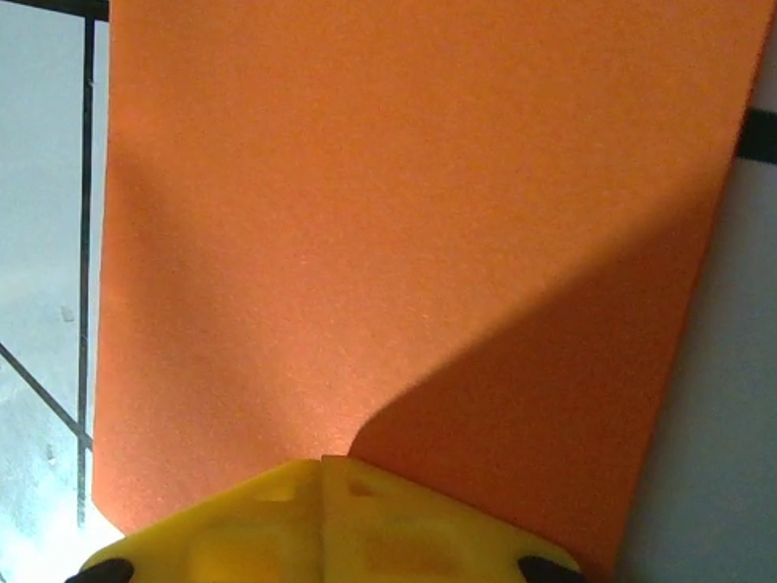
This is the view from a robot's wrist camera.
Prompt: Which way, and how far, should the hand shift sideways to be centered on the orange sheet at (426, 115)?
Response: Right: 1.2 centimeters

